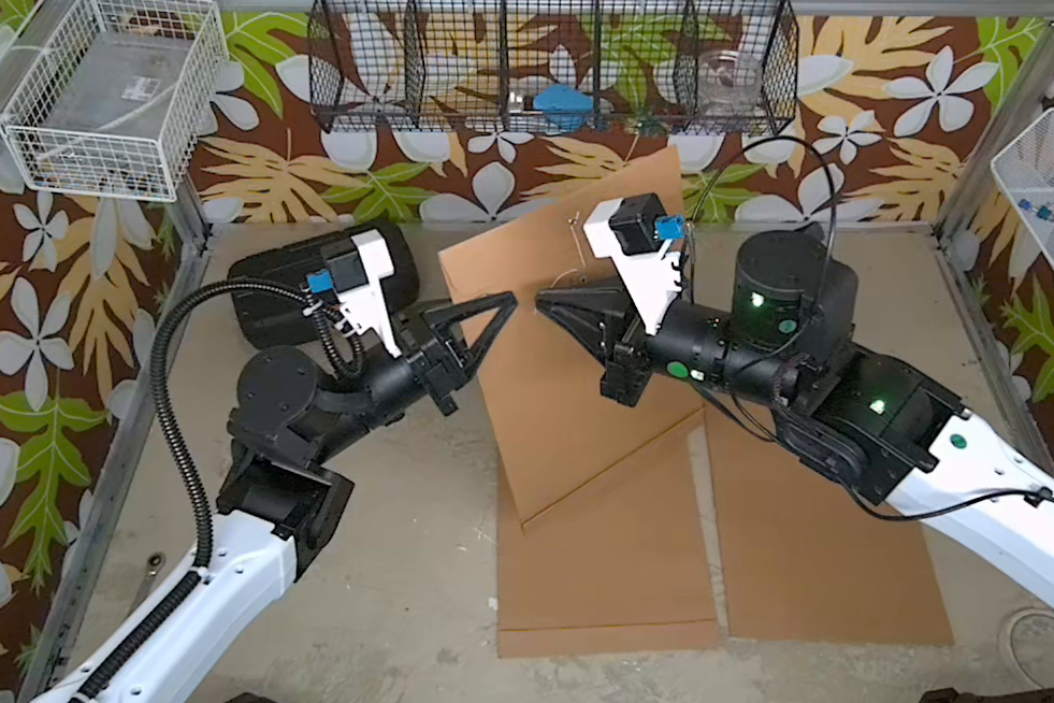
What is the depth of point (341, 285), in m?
0.581
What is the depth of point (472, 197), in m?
1.228
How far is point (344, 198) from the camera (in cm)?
123.7
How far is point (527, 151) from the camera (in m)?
1.159
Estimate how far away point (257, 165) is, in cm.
118.1
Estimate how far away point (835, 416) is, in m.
0.477
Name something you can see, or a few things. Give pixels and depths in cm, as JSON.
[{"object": "black wire basket", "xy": [515, 46], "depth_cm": 99.1}, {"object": "blue object in basket", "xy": [563, 106], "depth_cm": 95.8}, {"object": "white wire basket", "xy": [134, 80], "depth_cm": 88.5}]
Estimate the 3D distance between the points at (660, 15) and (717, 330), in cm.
55.8
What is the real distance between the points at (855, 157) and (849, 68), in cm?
16.4
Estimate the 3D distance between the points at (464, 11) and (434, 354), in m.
0.532
